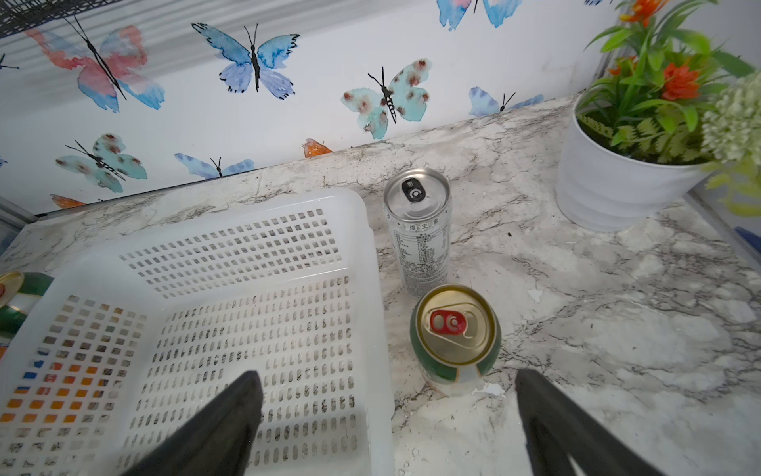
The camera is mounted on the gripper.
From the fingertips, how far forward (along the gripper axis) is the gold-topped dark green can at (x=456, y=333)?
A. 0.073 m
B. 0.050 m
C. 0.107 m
A.
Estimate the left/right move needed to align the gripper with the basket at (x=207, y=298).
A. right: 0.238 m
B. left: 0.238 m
B.
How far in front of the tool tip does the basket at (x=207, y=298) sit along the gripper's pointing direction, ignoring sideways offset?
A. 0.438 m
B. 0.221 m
B.
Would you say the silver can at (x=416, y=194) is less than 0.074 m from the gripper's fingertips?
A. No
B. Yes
A.
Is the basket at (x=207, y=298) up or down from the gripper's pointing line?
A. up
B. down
B.
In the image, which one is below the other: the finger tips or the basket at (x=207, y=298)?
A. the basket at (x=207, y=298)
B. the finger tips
B.
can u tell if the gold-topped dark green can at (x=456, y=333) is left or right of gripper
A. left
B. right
B.
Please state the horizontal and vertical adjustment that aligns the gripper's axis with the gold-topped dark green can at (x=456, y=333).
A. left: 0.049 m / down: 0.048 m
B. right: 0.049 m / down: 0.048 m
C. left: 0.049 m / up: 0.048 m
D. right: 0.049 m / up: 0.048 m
B.
